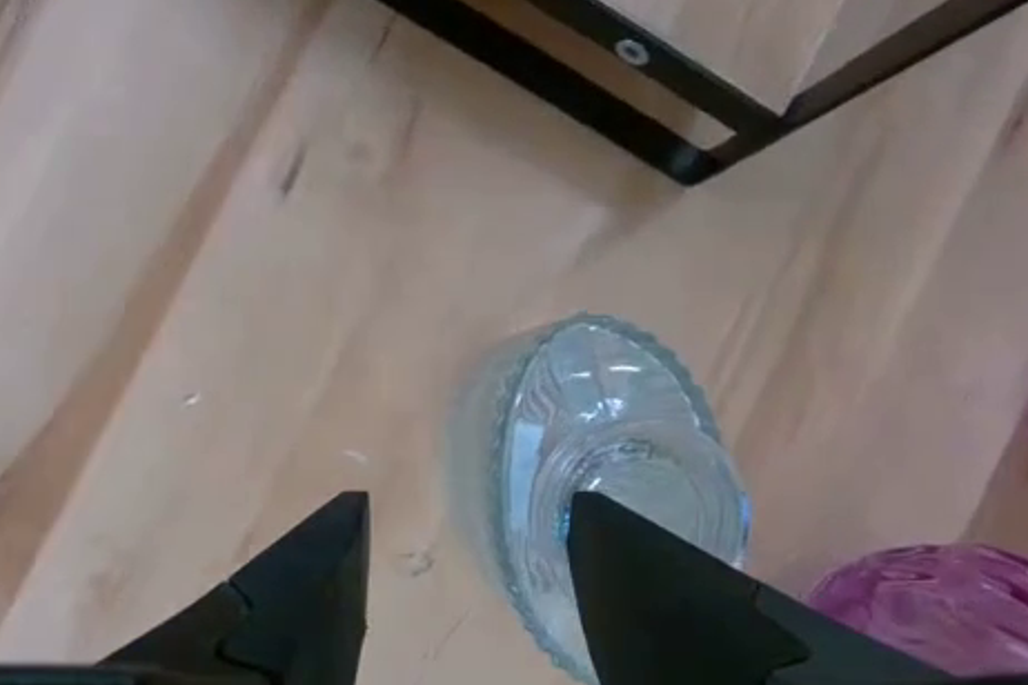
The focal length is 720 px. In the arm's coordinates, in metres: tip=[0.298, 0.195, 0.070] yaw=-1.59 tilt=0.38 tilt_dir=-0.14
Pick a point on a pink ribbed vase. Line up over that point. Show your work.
Pink ribbed vase: at (960, 603)
Where the gripper would land: (439, 481)
Gap right in the image ≈ 0.118 m
Gap up in the image ≈ -0.026 m
Image right, in the arm's axes = (cos(yaw), sin(yaw)) = (cos(-1.59), sin(-1.59)) = (-0.019, -1.000)
Image up, in the arm's axes = (-sin(yaw), cos(yaw)) = (1.000, -0.019)
Move = gap right × image right + gap up × image up = 0.118 × (-0.019, -1.000) + (-0.026) × (1.000, -0.019) = (-0.028, -0.118) m
New position = tip + move = (0.298, 0.195) + (-0.028, -0.118) = (0.270, 0.077) m
Distance to move = √((-0.028)² + (-0.118)²) = 0.121 m
Lined up before the move (within 0.02 m)? 0.121 ≥ 0.02, so no
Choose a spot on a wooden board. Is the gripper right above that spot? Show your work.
Wooden board: at (174, 225)
Where the gripper would land: (439, 481)
Gap right in the image ≈ -0.068 m
Gap up in the image ≈ 0.066 m
Image right, in the arm's axes = (cos(yaw), sin(yaw)) = (cos(-1.59), sin(-1.59)) = (-0.019, -1.000)
Image up, in the arm's axes = (-sin(yaw), cos(yaw)) = (1.000, -0.019)
Move = gap right × image right + gap up × image up = -0.068 × (-0.019, -1.000) + 0.066 × (1.000, -0.019) = (0.067, 0.067) m
New position = tip + move = (0.298, 0.195) + (0.067, 0.067) = (0.365, 0.262) m
Distance to move = √(0.067² + 0.067²) = 0.095 m
Lined up (within 0.02 m)? 0.095 ≥ 0.02, so no
